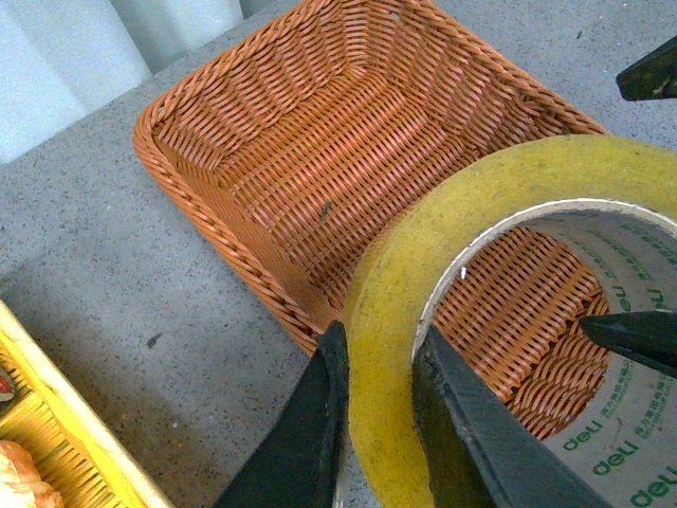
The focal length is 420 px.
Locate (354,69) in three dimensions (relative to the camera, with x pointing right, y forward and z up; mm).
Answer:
(15, 370, 168)

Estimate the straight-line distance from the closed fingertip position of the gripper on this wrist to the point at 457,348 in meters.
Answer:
0.19

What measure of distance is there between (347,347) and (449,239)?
0.03m

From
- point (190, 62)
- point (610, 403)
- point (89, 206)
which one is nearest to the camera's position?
point (610, 403)

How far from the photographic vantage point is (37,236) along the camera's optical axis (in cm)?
32.4

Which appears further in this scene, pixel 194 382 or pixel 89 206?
pixel 89 206

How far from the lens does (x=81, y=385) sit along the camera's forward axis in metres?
0.28

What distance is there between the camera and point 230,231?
253mm

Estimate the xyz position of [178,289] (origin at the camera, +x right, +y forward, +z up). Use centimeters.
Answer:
(-11.6, 30.6, -2.1)

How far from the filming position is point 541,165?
96mm

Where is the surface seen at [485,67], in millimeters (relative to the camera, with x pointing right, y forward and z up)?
(107, 305, 141)

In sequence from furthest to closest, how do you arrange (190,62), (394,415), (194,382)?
(190,62), (194,382), (394,415)

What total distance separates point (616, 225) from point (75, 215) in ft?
1.18

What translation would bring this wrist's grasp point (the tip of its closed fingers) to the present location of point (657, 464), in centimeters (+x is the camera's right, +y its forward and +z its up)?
(7.5, 1.1, -3.6)

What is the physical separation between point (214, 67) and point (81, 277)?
0.18 meters

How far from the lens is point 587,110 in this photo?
363 millimetres

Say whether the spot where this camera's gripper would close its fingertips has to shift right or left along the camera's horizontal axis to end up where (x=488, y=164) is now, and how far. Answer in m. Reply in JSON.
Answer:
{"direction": "right", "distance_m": 0.024}

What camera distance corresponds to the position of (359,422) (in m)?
0.09

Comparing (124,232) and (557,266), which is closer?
(557,266)

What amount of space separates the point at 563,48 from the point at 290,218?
307mm

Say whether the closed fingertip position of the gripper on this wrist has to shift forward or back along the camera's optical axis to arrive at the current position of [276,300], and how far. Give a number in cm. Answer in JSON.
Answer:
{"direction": "forward", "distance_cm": 13.4}

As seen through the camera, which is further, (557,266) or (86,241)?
(86,241)

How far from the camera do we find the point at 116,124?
0.37m

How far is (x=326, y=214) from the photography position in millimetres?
318

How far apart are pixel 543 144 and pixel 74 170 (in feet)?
1.21

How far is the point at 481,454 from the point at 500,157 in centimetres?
6.4

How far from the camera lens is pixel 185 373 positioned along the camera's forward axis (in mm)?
283
